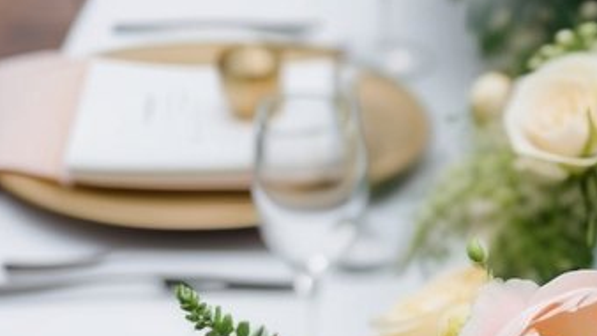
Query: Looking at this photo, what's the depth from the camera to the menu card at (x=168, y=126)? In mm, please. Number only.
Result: 2603
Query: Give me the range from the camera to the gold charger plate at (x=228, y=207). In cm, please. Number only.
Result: 253.5
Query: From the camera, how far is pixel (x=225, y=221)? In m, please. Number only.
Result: 2.516
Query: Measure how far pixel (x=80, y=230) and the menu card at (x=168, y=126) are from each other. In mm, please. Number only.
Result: 122
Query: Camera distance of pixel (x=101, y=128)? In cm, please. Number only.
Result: 258.8
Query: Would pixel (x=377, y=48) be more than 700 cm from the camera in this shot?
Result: nope
